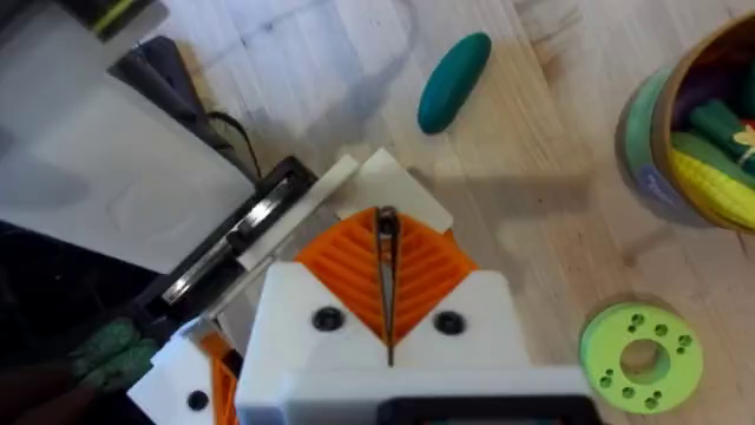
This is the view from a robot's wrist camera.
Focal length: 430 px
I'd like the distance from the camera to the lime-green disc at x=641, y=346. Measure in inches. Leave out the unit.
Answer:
14.2
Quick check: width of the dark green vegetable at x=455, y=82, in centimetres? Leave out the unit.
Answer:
3.4
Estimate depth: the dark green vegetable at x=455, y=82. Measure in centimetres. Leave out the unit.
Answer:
34.1
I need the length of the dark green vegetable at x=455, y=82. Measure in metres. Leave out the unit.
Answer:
0.091
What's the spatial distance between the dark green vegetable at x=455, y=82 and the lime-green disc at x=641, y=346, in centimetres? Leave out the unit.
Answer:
26.9
